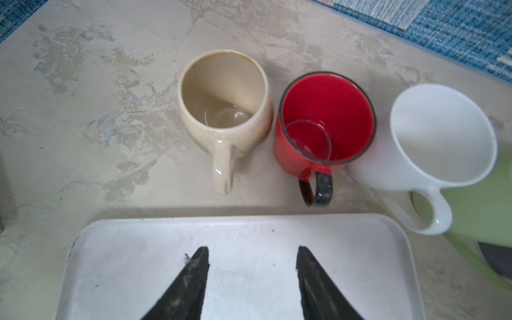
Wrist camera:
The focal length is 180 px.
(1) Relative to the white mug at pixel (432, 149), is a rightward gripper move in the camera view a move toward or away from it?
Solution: toward
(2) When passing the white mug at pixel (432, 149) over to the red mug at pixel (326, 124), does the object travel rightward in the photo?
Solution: no
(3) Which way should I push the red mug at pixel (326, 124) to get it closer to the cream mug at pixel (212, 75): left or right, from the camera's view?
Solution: left
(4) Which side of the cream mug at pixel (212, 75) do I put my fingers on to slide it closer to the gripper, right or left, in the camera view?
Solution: left
